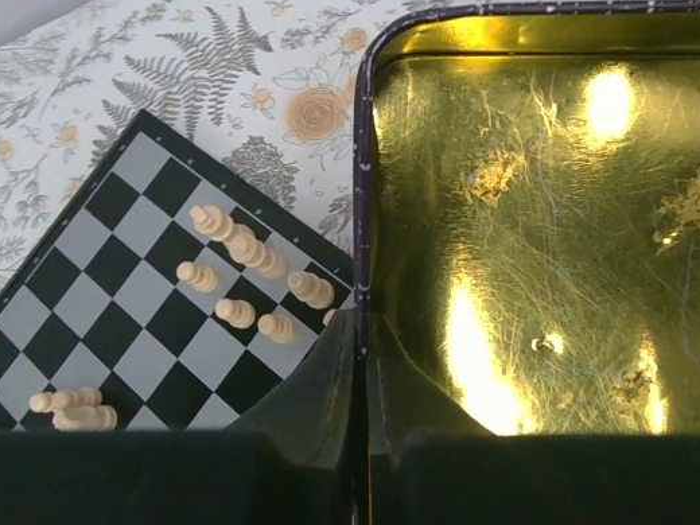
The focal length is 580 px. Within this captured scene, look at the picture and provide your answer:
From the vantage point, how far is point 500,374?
0.157 m

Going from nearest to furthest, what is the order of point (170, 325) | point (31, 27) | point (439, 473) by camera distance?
point (439, 473) < point (170, 325) < point (31, 27)

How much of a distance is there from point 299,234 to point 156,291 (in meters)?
0.098

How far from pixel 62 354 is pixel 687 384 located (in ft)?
1.150

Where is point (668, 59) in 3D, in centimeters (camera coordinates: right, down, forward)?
(8.0, -5.1, 14.0)

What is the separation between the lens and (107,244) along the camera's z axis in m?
0.383

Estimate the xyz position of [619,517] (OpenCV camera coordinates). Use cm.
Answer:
(1.5, 1.4, 3.1)

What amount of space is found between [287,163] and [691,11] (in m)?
0.291

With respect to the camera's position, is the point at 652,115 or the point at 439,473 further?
the point at 652,115

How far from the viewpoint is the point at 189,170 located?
0.380 metres

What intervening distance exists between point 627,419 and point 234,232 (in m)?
0.234

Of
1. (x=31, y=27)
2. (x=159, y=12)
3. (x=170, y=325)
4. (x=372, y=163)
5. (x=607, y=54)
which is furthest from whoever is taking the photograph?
(x=31, y=27)

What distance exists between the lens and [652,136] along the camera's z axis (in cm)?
14.5

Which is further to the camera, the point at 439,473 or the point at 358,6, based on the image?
the point at 358,6

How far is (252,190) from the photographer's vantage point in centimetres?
36.4

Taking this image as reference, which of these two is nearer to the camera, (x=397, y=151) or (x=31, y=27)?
(x=397, y=151)

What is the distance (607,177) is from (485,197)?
3.3cm

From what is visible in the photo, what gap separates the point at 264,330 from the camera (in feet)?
1.027

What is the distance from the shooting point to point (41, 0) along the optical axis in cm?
45.2

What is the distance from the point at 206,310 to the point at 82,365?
0.089 meters

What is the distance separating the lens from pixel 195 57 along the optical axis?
16.57 inches

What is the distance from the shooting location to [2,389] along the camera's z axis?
0.379m

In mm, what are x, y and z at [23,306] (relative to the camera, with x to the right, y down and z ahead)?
(-216, 29, 390)
